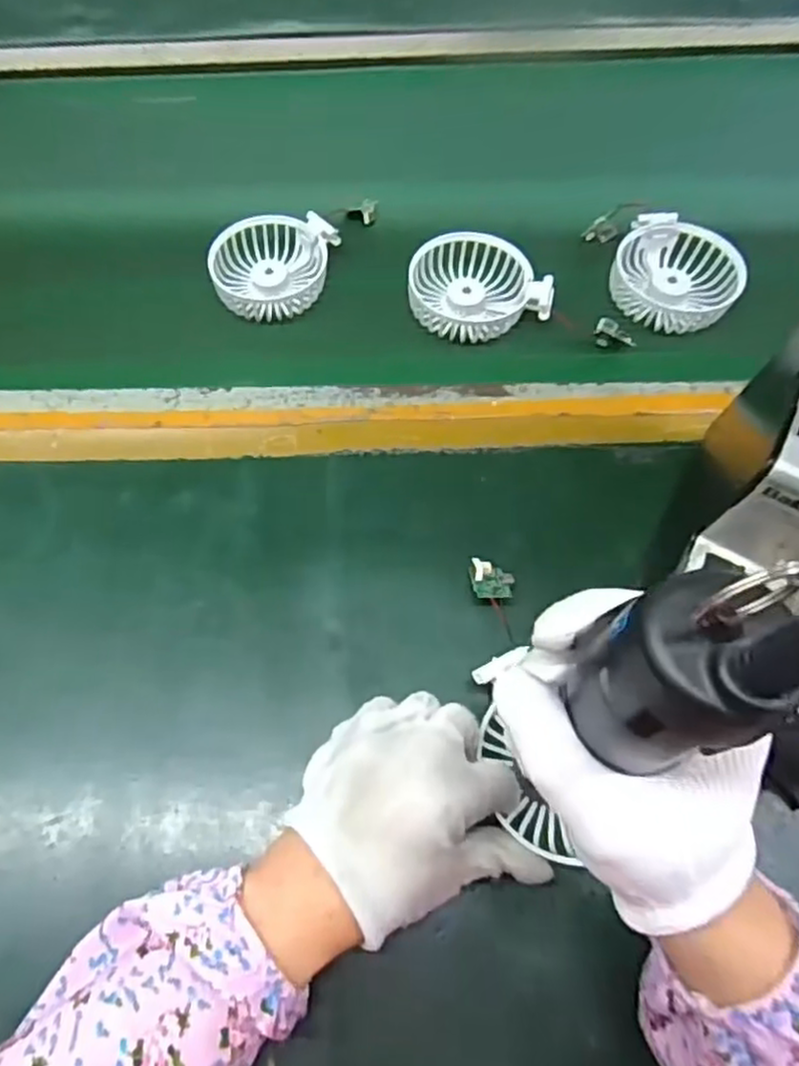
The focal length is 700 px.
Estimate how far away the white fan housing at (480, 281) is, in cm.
52.4
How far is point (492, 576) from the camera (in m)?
0.413
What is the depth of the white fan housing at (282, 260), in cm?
54.3
